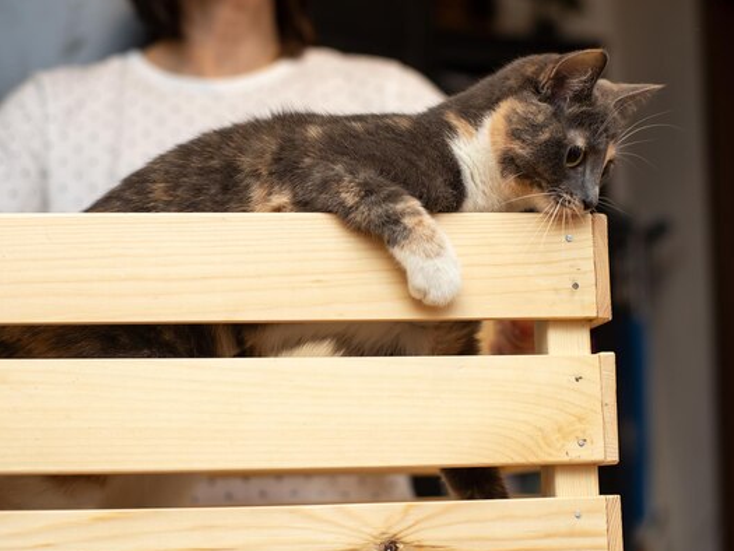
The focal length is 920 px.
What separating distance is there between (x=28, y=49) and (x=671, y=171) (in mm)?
2003

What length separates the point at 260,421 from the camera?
82cm

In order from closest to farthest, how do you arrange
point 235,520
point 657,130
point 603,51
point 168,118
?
point 235,520 < point 603,51 < point 168,118 < point 657,130

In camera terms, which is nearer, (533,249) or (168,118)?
(533,249)

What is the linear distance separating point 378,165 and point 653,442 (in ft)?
7.48

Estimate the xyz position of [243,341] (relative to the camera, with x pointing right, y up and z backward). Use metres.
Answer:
(-0.13, -0.07, -0.97)

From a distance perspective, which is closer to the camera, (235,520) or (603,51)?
(235,520)

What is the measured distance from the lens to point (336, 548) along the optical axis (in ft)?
2.64

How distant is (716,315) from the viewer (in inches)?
106

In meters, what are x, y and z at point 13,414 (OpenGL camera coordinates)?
(-0.31, -0.12, -0.81)

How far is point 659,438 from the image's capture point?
300 cm

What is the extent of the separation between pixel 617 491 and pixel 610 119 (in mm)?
1573

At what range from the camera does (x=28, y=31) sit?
185 cm

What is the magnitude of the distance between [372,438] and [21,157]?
39.9 inches

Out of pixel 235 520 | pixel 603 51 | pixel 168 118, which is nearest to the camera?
pixel 235 520

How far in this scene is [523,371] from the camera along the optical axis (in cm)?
84

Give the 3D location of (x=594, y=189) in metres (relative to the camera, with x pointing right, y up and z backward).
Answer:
(0.25, 0.09, -1.00)

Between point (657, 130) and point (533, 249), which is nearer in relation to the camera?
point (533, 249)

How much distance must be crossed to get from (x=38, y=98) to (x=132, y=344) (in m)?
0.89

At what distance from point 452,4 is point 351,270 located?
2.42 m

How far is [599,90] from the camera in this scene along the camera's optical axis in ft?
3.51

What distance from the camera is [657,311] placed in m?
3.06

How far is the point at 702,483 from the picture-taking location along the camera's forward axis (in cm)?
280
